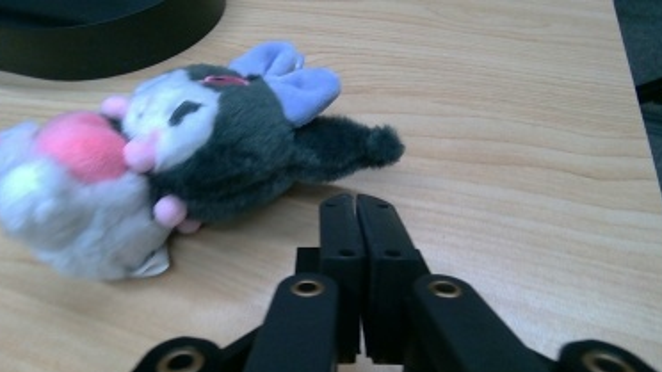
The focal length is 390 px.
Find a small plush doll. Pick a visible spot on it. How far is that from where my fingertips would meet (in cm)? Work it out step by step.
Where the fingertips would meet: pixel (352, 236), depth: about 11.2 cm
Small plush doll: pixel (68, 194), depth: about 10.5 cm
Ahead = object depth - fingertip depth = 10.5 - 11.2 = -0.7 cm
Right of the fingertips: about -7.8 cm
Down from the fingertips: about -1.2 cm
Straight-line distance = sqrt(ahead^2 + right^2 + down^2) = sqrt((-0.7)^2 + (-7.8)^2 + (-1.2)^2) = 7.9 cm
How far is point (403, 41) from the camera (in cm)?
23.2
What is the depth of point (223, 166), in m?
0.12
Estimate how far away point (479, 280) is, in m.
0.14
